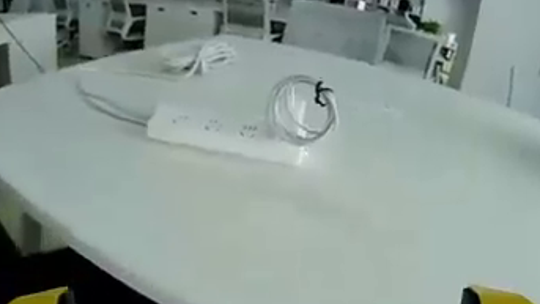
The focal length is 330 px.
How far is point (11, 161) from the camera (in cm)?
32.0
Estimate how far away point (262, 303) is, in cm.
22.1
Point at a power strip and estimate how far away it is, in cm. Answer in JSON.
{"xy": [191, 126], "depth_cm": 41.1}
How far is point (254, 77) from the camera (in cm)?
74.7
